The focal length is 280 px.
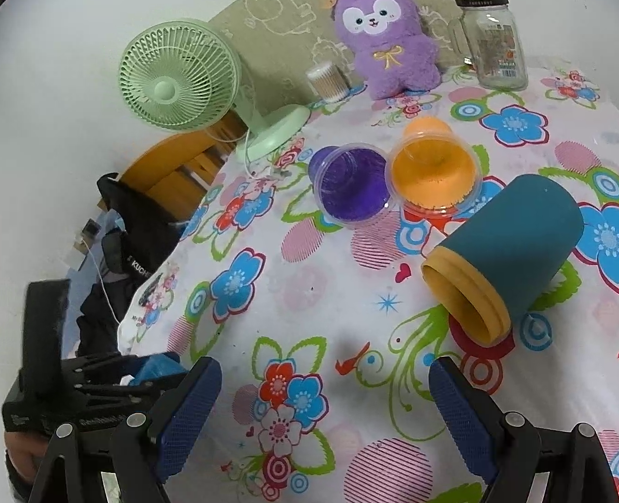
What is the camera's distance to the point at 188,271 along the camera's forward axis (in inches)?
15.71

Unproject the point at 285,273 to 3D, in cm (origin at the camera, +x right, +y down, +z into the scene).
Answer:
(-2.4, 2.1, 28.2)

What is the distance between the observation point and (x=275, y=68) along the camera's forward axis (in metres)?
0.502

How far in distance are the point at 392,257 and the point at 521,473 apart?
194 mm

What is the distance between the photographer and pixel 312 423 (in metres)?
0.177

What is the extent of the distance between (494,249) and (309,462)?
0.182 metres

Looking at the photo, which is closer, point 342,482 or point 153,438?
point 153,438

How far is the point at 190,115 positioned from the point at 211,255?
0.779ft

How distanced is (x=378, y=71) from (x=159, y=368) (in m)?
0.470

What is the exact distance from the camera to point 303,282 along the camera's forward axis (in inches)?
10.28

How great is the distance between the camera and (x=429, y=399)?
14.7 cm

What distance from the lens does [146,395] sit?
0.158 m

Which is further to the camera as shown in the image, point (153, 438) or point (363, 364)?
point (363, 364)

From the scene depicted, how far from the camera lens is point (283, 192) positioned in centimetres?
37.3

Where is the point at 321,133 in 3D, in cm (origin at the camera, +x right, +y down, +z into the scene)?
(1.8, -19.2, 43.0)

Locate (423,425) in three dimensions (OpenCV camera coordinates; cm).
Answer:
(6.9, 10.5, 13.9)

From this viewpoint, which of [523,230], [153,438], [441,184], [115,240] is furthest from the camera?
[115,240]

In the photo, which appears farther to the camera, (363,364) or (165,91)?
(165,91)

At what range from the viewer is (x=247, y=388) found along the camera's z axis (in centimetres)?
22.5

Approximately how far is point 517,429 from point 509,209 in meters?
0.125

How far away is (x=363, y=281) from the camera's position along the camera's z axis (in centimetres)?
22.6

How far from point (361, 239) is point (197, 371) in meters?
0.191

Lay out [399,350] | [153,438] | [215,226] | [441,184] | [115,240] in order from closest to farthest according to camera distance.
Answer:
[153,438] → [399,350] → [441,184] → [215,226] → [115,240]
